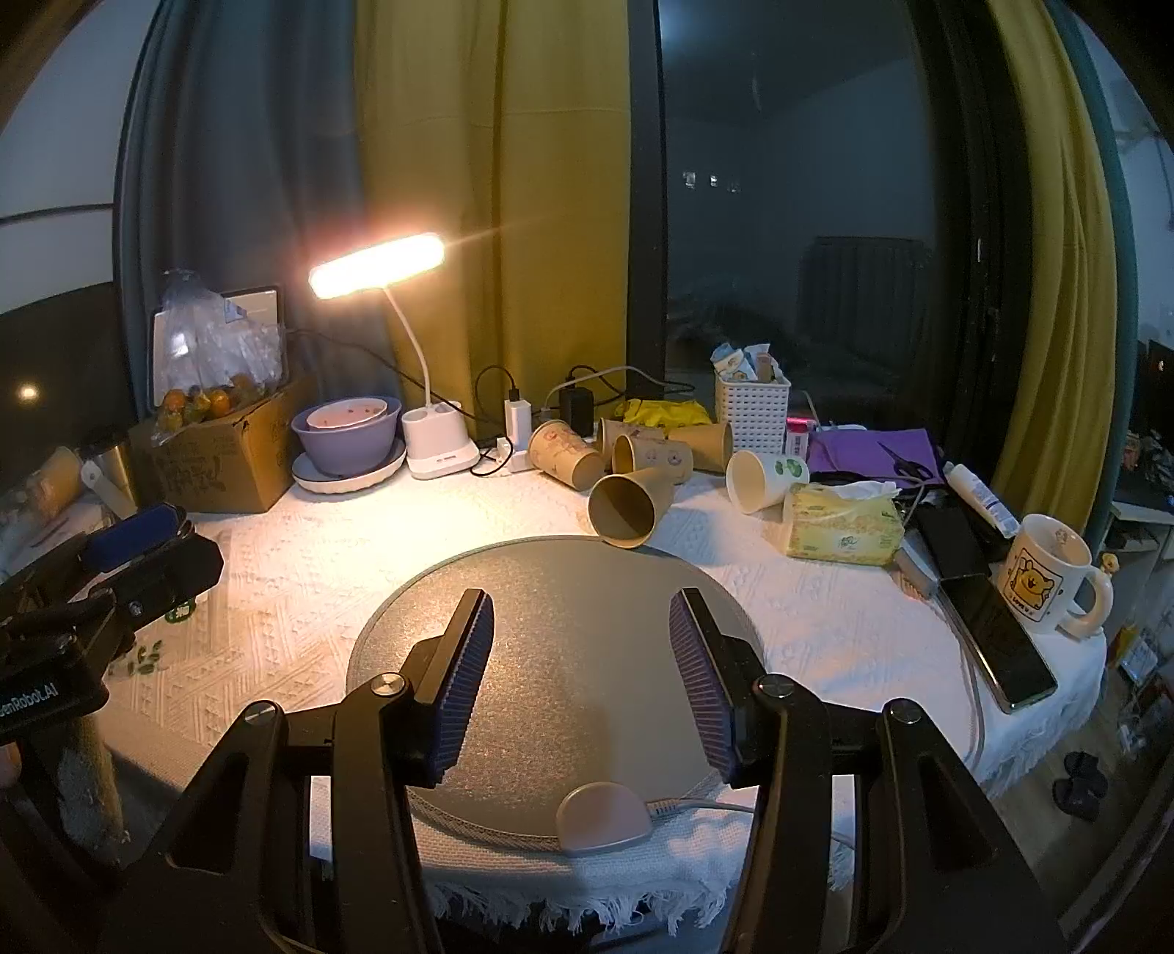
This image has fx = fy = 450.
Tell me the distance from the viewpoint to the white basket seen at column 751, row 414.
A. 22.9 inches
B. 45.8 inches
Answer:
A
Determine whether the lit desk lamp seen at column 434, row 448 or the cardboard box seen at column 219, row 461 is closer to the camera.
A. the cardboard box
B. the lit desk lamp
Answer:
A
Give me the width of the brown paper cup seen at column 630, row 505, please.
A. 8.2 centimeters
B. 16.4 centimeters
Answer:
A
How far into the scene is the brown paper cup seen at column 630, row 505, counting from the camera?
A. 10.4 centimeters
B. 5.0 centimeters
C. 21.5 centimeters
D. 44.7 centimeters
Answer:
D
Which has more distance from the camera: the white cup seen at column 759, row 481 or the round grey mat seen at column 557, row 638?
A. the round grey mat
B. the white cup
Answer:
B
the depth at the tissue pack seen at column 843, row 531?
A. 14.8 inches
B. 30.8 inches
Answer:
A
